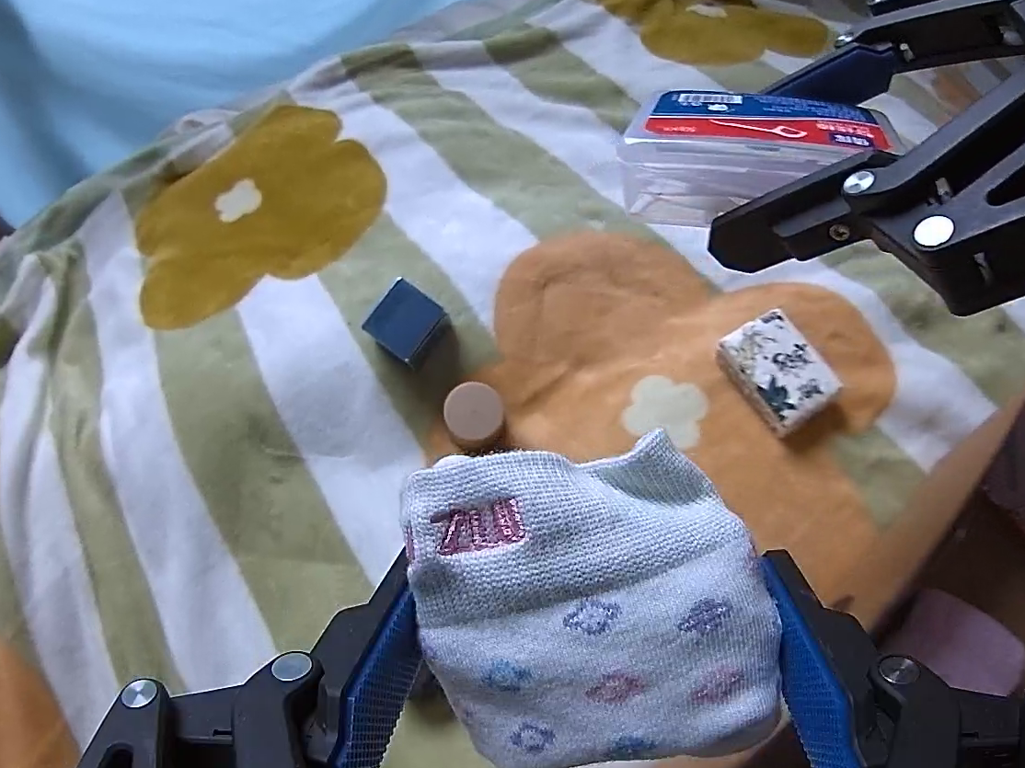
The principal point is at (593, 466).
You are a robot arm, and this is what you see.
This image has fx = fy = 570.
<question>Report the vector from the camera to the folded white patterned sock as three numbers in inches, with axes x right, y down, z forward.</question>
<answer>(-0.1, 1.4, 3.7)</answer>
<question>Provide the 3D position vector of the small tan-capped cylinder in the camera's frame, axes x right, y down, z forward, in inches.</question>
<answer>(-2.7, -0.2, 12.3)</answer>
